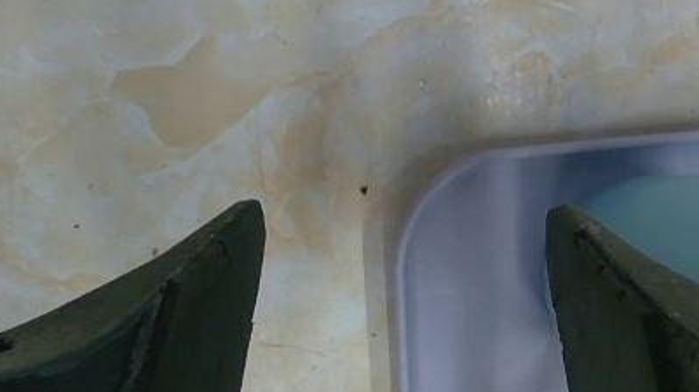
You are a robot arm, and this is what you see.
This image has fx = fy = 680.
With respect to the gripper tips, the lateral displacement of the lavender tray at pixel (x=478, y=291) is 2.4cm to the right.
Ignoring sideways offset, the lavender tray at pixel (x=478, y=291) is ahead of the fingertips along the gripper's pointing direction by 2.2cm.
